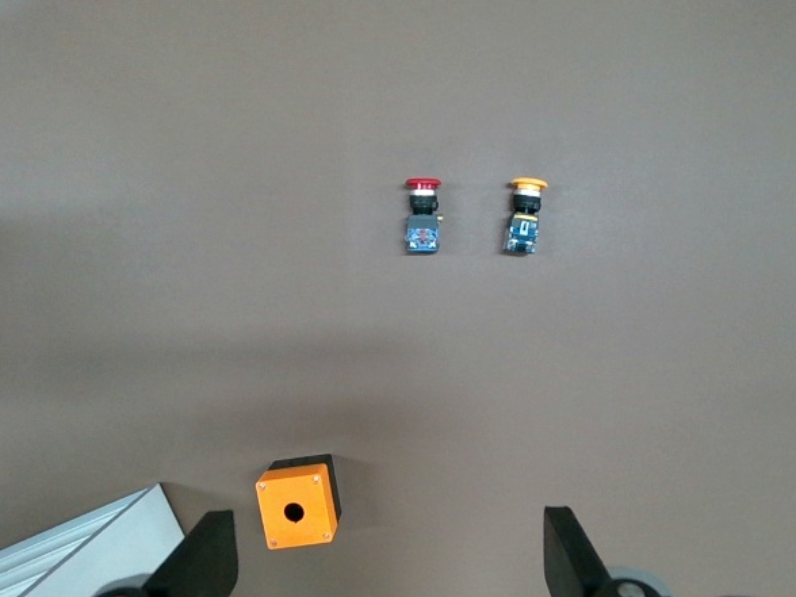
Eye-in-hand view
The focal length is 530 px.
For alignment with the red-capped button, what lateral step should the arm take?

0.9 cm to the right.

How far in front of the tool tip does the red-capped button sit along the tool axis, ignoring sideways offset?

40.9 cm.

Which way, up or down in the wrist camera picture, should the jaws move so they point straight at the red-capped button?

Up.

